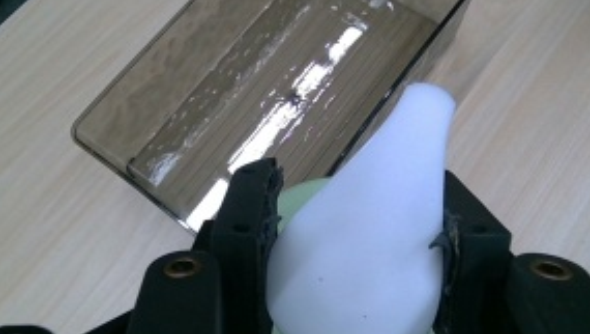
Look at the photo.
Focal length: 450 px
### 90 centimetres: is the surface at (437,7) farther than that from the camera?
No.

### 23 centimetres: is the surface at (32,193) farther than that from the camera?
Yes.

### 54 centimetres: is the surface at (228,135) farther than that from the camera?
No.

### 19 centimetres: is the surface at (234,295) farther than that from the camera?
No.

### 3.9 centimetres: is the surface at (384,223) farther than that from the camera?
Yes.

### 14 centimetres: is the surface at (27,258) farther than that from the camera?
Yes.

